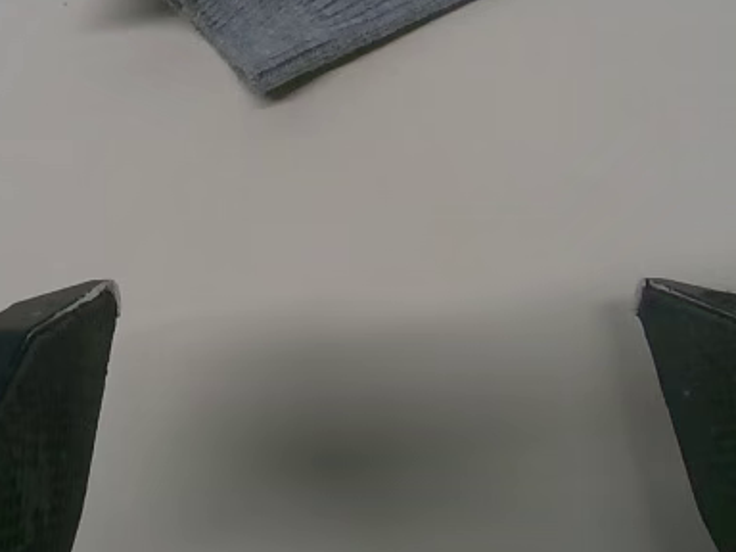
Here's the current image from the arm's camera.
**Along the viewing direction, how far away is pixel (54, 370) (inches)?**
3.0 in or so.

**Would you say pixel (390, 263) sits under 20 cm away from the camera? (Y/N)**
Y

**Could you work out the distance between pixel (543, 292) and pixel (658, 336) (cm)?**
It comes to 2.3 cm.

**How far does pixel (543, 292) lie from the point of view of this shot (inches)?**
I'd estimate 4.7 in.

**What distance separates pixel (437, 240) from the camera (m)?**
Around 0.129 m.

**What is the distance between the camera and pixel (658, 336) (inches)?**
Depth: 3.9 in.

